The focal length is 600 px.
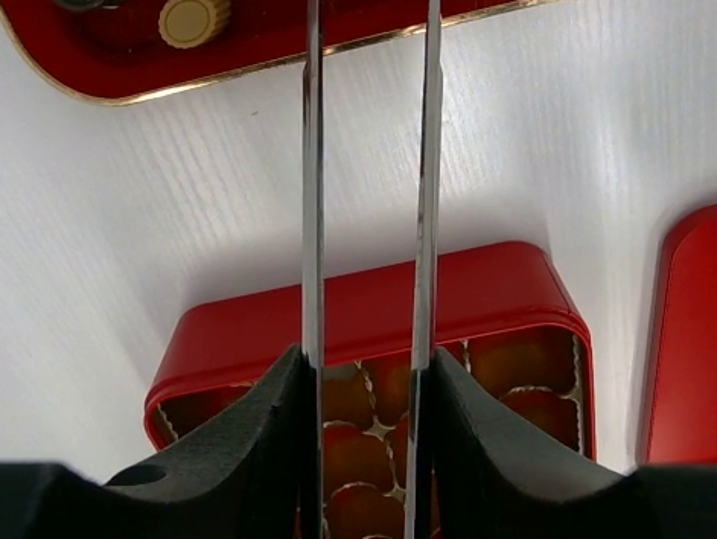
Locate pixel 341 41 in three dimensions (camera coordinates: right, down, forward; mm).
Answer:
(-6, -77, 204)

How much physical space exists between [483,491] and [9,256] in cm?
26.7

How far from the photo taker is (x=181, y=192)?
10.00 inches

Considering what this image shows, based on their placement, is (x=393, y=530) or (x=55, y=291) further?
(x=393, y=530)

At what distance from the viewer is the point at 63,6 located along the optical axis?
0.201 metres

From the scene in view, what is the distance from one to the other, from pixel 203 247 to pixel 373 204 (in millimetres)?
78

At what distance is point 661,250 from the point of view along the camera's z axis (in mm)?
267

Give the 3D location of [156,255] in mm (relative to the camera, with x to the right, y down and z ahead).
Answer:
(-90, -6, 269)

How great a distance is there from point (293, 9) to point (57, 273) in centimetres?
15.9

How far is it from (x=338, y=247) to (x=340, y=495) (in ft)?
0.396

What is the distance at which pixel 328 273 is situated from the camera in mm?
274

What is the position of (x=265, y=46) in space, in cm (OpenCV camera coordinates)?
(-3.2, -7.8, 21.2)

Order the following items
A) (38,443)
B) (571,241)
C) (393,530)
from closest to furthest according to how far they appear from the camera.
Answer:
(571,241) < (393,530) < (38,443)

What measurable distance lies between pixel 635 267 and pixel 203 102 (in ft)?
0.664

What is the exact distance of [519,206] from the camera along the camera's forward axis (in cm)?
25.7

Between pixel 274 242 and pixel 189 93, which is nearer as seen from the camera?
pixel 189 93

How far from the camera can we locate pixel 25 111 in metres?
0.236

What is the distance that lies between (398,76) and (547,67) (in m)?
0.057

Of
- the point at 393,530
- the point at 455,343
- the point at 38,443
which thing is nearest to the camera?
the point at 455,343

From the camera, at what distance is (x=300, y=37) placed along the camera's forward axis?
211mm

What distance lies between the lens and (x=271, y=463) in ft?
0.253

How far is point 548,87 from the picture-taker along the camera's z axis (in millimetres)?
230

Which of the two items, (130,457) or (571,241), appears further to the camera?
(130,457)
